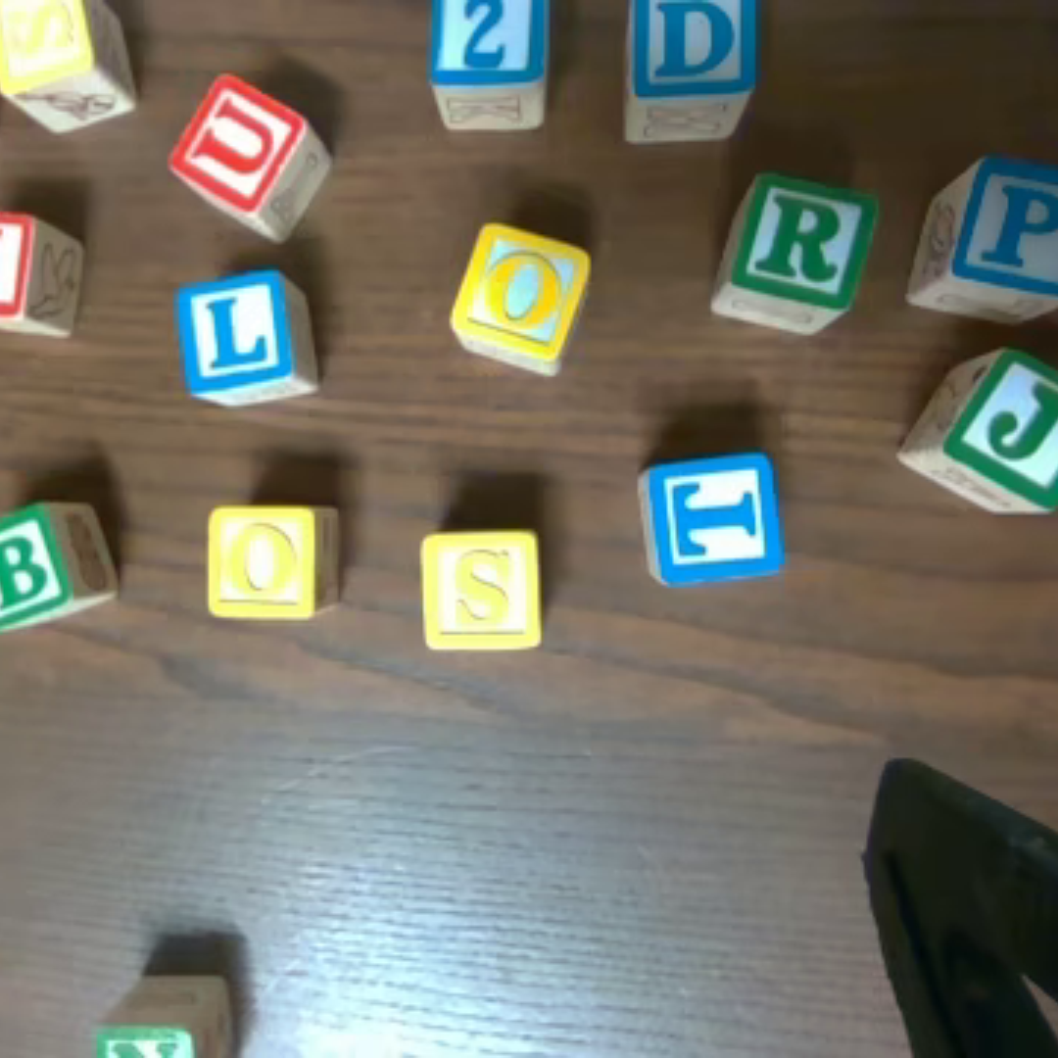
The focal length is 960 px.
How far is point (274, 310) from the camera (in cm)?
25.7
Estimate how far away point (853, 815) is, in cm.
26.2
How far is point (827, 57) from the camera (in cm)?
26.2
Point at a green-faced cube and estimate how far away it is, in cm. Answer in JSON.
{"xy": [797, 248], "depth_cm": 23.5}
